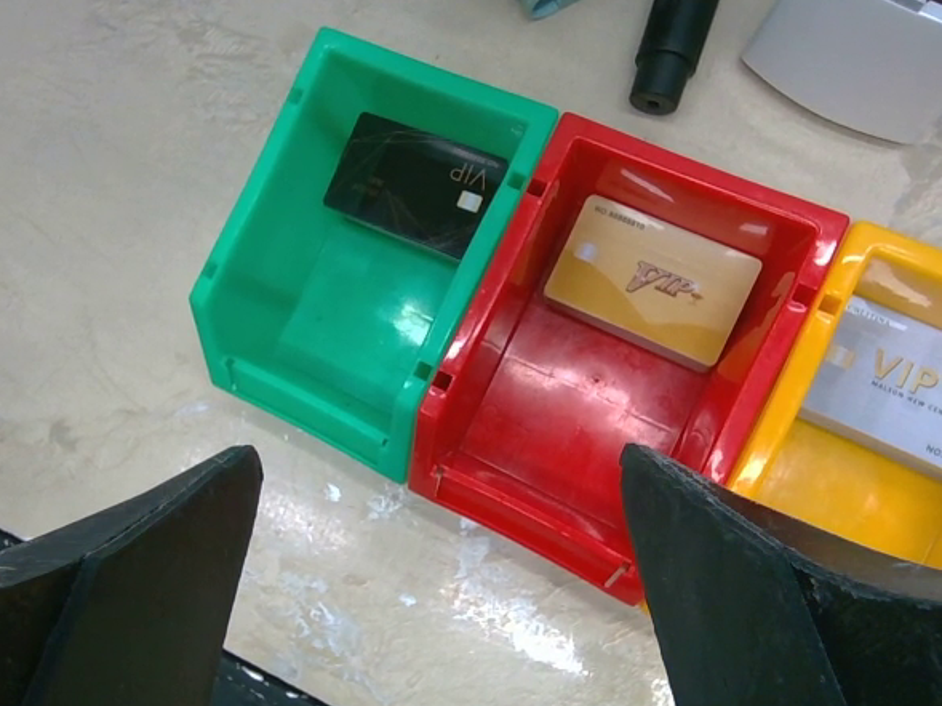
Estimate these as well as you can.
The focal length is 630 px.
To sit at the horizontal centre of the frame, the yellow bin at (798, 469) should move left.
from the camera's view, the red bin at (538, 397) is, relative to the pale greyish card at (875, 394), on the left.
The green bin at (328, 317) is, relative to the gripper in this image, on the left.
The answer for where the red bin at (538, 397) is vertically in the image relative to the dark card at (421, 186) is down.
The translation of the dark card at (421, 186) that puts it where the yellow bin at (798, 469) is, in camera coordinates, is 18.3 cm right, 14.2 cm down and 1.9 cm back.
